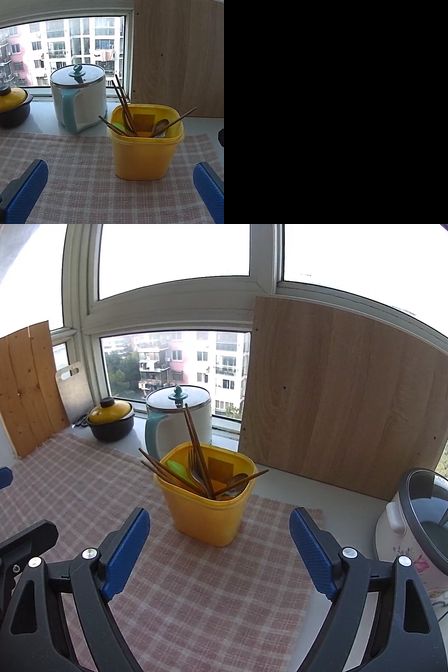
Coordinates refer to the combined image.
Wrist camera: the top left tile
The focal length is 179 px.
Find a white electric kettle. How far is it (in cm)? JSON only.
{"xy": [79, 98], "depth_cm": 46.3}
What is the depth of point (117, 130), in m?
0.32
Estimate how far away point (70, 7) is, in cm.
48.0
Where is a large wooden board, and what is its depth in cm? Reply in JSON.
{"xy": [199, 56], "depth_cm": 50.9}
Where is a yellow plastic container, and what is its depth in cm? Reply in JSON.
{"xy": [143, 153], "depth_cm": 32.1}
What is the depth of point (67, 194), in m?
0.35
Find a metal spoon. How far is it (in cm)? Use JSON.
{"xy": [159, 126], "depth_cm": 39.7}
